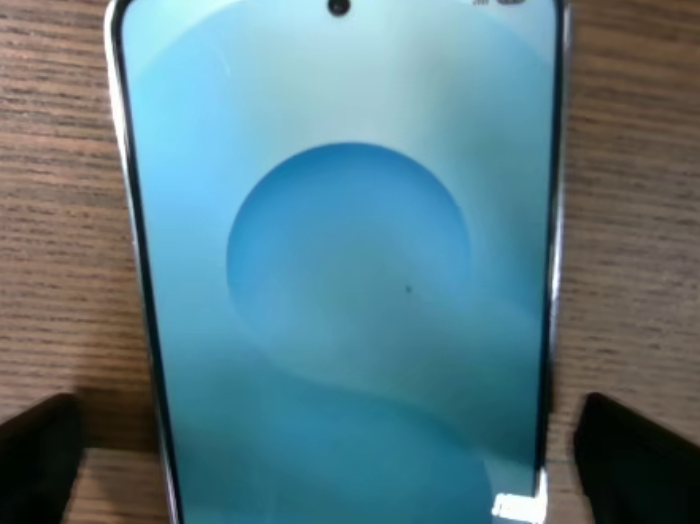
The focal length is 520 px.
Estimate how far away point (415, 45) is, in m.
0.08
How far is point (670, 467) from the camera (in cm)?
7.0
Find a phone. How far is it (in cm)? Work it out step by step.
Position in the image: (340, 94)
Endpoints: (134, 243), (559, 243)
Size in pixels = 559 - 134 = 425 px
Physical size: about 7.3 cm
Distance from the camera = focal length * physical size / size in pixels = 520 * 7.3 / 425 = 8.9 cm
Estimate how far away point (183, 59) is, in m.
0.08
